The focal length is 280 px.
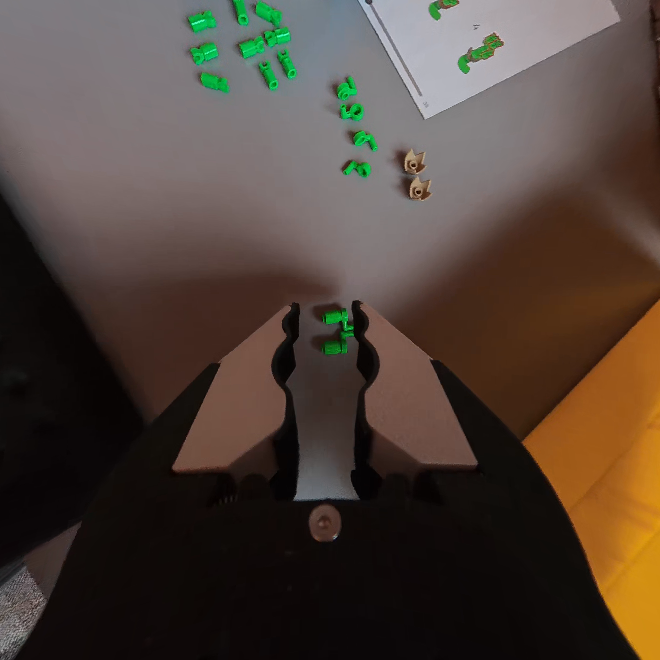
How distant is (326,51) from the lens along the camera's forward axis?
17.1cm

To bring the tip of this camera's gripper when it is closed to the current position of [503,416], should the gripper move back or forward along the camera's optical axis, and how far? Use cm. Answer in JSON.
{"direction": "forward", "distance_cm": 2.5}

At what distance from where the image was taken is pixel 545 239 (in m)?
0.187

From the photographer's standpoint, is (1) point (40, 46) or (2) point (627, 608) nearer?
(2) point (627, 608)

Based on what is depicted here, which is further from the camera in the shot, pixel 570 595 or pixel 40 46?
pixel 40 46

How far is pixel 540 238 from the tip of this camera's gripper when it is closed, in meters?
0.155

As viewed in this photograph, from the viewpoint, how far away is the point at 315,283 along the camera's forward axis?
16.6 centimetres

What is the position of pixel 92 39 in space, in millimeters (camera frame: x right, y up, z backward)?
(-131, 161, -153)

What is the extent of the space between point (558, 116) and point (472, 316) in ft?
0.507

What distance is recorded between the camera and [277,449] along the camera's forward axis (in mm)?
70

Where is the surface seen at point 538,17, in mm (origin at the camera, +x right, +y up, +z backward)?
(144, 216, -192)

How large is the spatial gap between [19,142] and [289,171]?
141 mm

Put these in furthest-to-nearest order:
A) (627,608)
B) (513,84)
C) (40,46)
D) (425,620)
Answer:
1. (513,84)
2. (40,46)
3. (627,608)
4. (425,620)

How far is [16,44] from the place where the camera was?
14.8cm

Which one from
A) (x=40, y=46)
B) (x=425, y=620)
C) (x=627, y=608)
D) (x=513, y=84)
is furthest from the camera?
(x=513, y=84)

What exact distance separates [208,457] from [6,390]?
13.1cm

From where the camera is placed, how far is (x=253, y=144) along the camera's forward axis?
0.163 meters

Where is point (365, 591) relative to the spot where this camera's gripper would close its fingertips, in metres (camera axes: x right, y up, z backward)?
(0.007, -0.053, 0.111)

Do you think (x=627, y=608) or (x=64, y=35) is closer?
(x=627, y=608)

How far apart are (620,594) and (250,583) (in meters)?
0.127

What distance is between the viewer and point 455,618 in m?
0.040

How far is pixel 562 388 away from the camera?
0.185 meters

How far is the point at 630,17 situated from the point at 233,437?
0.377 metres

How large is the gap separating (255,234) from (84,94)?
4.62 inches

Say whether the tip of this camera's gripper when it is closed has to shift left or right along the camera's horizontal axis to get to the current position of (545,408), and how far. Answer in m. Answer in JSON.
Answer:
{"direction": "right", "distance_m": 0.143}

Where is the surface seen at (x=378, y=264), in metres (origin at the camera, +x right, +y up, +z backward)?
(0.030, 0.041, -0.171)

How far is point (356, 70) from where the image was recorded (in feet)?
0.569
